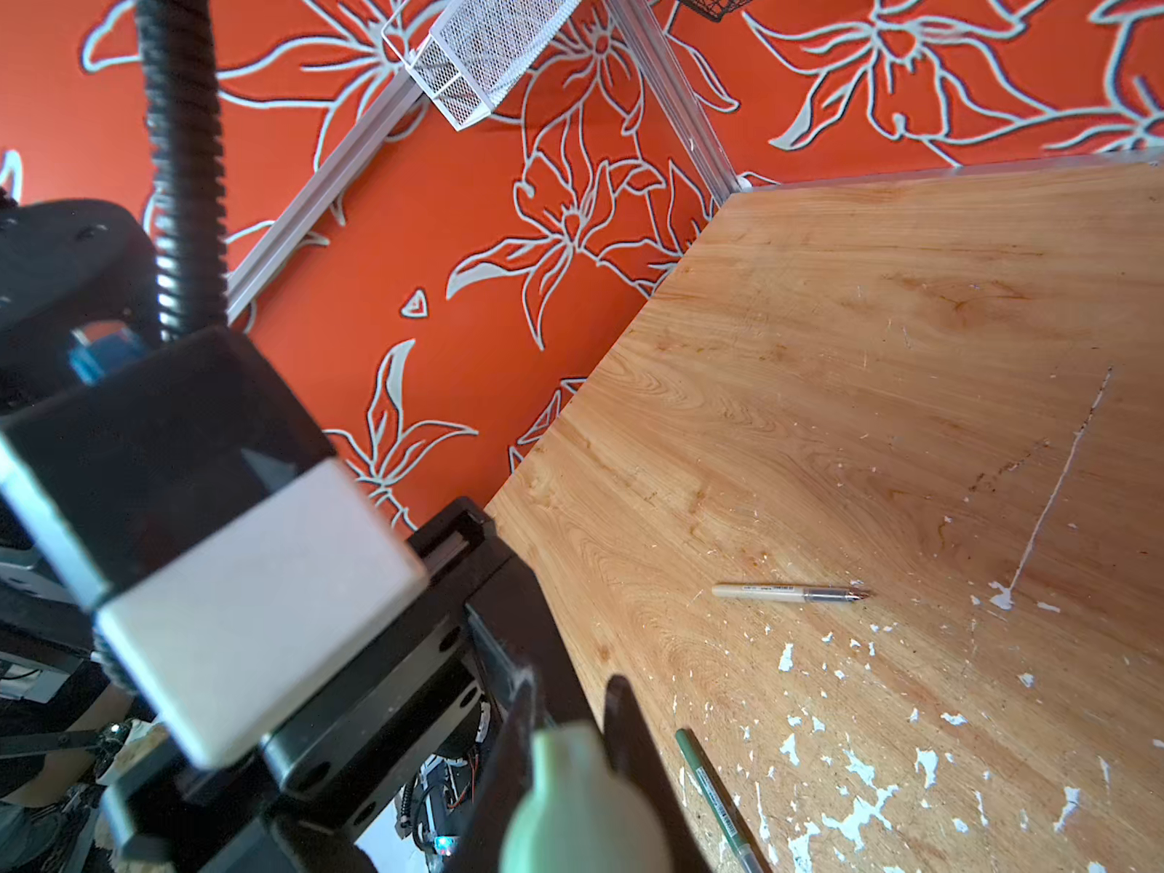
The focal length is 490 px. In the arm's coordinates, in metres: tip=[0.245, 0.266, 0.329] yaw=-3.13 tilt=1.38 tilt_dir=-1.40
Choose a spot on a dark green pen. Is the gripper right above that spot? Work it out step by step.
Dark green pen: pixel (703, 777)
Going straight down, the gripper lands at: (568, 702)
Offset right in the picture ≈ -0.122 m, ignoring height (the point only appears right of the landing spot because of the viewpoint)
Offset up in the picture ≈ 0.069 m, ignoring height (the point only appears below the landing spot because of the viewpoint)
Picture right, in the arm's axes = (cos(yaw), sin(yaw)) = (cos(-3.13), sin(-3.13)) = (-1.000, -0.012)
Picture up, in the arm's axes = (-sin(yaw), cos(yaw)) = (0.012, -1.000)
Move = offset right × picture right + offset up × picture up = -0.122 × (-1.000, -0.012) + 0.069 × (0.012, -1.000) = (0.123, -0.068) m
Goal = tip + move = (0.245, 0.266) + (0.123, -0.068) = (0.368, 0.198) m
Length of the move = √(0.123² + (-0.068)²) = 0.141 m
Lined up (within 0.02 m)? 0.141 ≥ 0.02, so no
